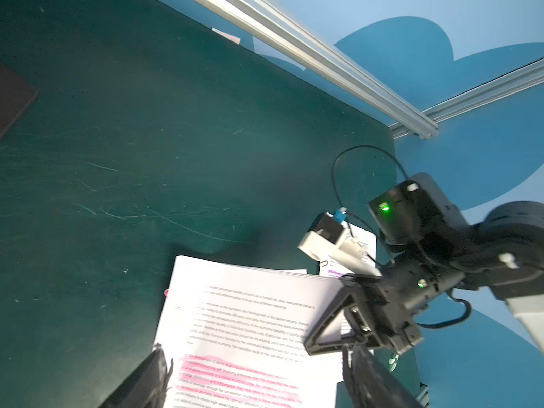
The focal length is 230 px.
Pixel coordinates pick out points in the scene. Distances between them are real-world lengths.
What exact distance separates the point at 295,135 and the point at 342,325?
11.99 inches

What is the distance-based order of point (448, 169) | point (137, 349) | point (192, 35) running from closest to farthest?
point (137, 349) → point (192, 35) → point (448, 169)

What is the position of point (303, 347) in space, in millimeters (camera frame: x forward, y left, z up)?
(239, -33, -145)

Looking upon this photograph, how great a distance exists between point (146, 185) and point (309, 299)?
0.220 meters

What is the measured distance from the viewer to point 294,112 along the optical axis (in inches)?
17.17

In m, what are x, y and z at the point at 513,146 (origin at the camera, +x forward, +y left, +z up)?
(0.559, -0.537, 0.118)

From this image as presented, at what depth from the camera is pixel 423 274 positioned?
9.64 inches

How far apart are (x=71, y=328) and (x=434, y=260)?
36.1 centimetres

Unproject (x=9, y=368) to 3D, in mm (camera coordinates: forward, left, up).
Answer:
(164, 218, -127)

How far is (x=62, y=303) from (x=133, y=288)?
0.059 meters

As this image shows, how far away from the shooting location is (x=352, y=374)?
8.4 centimetres

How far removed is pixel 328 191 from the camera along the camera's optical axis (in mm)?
474

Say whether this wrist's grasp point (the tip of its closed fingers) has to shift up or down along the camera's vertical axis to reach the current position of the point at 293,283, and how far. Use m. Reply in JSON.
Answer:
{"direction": "down", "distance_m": 0.027}

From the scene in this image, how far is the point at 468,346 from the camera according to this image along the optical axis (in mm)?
584

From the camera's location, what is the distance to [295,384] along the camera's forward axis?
0.231 metres

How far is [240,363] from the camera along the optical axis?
233 millimetres

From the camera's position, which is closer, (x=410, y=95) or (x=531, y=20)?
(x=531, y=20)

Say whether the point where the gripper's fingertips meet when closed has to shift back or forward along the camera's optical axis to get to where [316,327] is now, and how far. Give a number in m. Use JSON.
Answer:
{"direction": "forward", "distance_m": 0.152}

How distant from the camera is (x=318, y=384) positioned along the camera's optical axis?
23.2cm

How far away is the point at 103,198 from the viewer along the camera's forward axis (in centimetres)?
22.5

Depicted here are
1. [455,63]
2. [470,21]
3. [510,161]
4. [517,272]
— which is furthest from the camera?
[510,161]

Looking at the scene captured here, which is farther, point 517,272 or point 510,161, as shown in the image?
point 510,161

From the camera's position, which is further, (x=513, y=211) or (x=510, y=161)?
(x=510, y=161)

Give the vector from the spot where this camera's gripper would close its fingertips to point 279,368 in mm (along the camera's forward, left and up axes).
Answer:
(143, -14, -107)

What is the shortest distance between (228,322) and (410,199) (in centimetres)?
23.5

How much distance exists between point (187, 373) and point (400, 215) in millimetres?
282

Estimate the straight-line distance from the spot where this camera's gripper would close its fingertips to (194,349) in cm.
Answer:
18.8
